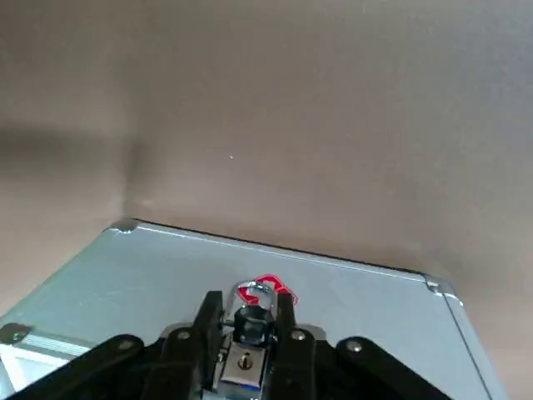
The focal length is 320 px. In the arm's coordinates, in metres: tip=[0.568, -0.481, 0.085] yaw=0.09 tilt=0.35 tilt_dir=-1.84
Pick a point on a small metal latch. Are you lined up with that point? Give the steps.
Small metal latch: at (243, 367)
Where the gripper would land: (250, 309)
Gap right in the image ~ 0.003 m
Gap up in the image ~ 0.004 m
Image right, in the arm's axes = (cos(yaw), sin(yaw)) = (cos(0.09), sin(0.09)) = (0.996, 0.090)
Image up, in the arm's axes = (-sin(yaw), cos(yaw)) = (-0.090, 0.996)
Move = gap right * image right + gap up * image up = 0.003 * (0.996, 0.090) + 0.004 * (-0.090, 0.996) = (0.003, 0.004) m
Goal = tip + move = (0.568, -0.481) + (0.003, 0.004) = (0.571, -0.477) m
Distance to move = sqrt(0.003**2 + 0.004**2) = 0.005 m
Lined up (within 0.02 m)? 0.005 < 0.02, so yes
